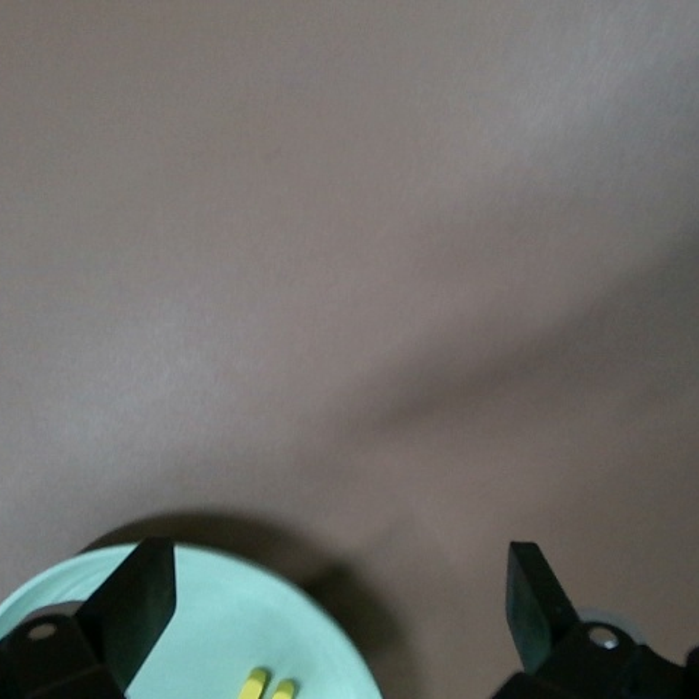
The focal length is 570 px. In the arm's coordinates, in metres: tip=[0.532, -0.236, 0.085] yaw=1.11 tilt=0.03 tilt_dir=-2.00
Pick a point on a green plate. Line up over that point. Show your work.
Green plate: at (214, 628)
Spot straight below the gripper: (363, 475)
Offset right in the image ≈ -0.070 m
Offset up in the image ≈ -0.072 m
Image right, in the arm's axes = (cos(yaw), sin(yaw)) = (cos(1.11), sin(1.11)) = (0.445, 0.896)
Image up, in the arm's axes = (-sin(yaw), cos(yaw)) = (-0.896, 0.445)
Move = offset right × image right + offset up × image up = -0.070 × (0.445, 0.896) + (-0.072) × (-0.896, 0.445) = (0.033, -0.095) m
New position = tip + move = (0.532, -0.236) + (0.033, -0.095) = (0.565, -0.331) m
Length of the move = √(0.033² + (-0.095)²) = 0.101 m
Lined up already (within 0.02 m)? 0.101 ≥ 0.02, so no
